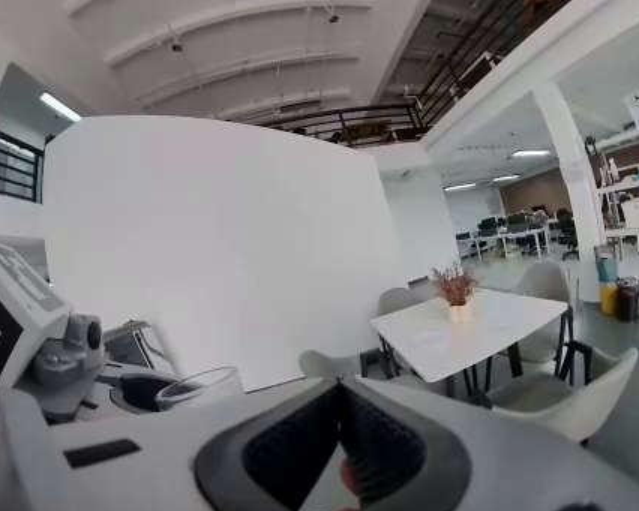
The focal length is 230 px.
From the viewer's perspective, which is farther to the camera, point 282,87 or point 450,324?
point 282,87

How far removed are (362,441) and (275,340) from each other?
180.5 cm

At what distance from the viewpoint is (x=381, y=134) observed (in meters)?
4.165

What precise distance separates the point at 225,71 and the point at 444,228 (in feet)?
21.150

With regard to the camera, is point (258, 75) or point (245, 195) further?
point (258, 75)

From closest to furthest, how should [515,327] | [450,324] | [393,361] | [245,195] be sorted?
[515,327], [450,324], [393,361], [245,195]

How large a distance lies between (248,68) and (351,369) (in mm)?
6483

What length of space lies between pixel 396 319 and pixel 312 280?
0.876 meters

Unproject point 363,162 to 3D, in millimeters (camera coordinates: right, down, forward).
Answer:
(419, -905, 2090)

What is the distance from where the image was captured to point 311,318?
1822 mm

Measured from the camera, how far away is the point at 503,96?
1.845 m

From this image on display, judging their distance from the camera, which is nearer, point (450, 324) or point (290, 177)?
point (450, 324)

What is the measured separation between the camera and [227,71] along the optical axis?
4.515 meters

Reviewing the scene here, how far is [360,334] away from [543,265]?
4.955ft

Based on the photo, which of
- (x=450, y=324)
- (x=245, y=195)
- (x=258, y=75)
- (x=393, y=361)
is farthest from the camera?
(x=258, y=75)

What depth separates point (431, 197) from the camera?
4.750 m

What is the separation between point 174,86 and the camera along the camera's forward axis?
447.7 cm

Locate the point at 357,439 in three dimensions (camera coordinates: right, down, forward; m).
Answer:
(0.016, 0.082, 0.081)

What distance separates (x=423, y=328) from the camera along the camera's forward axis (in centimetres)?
89.1

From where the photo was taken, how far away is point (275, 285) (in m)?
1.754

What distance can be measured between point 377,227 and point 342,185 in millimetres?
497

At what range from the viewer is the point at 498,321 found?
71.9 centimetres

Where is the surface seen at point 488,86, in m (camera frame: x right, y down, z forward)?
(1.930, -2.040, 1.915)
